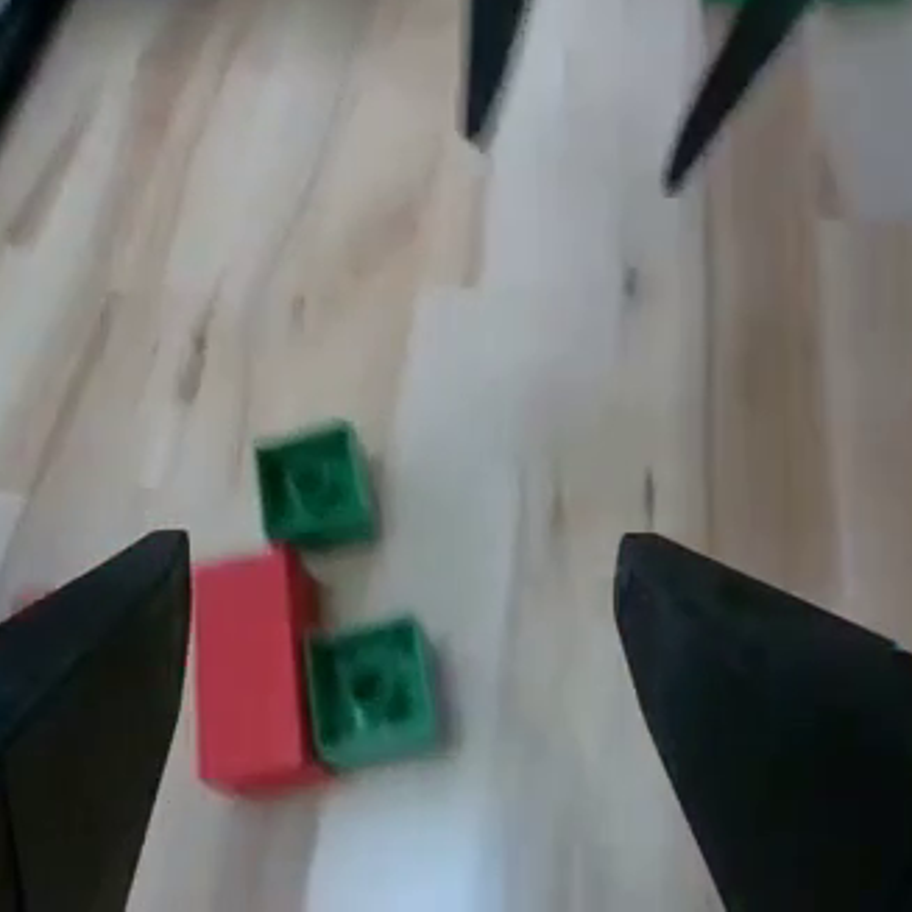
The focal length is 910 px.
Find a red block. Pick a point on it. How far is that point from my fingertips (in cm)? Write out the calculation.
Where the fingertips would meet: pixel (415, 576), depth ≈ 11.0 cm
Red block: pixel (252, 592), depth ≈ 25.3 cm
Ahead = object depth − fingertip depth = 25.3 − 11.0 = 14.3 cm
Right of the fingertips ≈ -3.2 cm
Down from the fingertips ≈ 3.0 cm
Straight-line distance = √(ahead² + right² + down²) = √(14.3² + (-3.2)² + 3.0²) = 15.0 cm
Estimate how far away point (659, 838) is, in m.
0.22
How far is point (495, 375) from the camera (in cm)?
30.2
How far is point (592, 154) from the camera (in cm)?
33.9
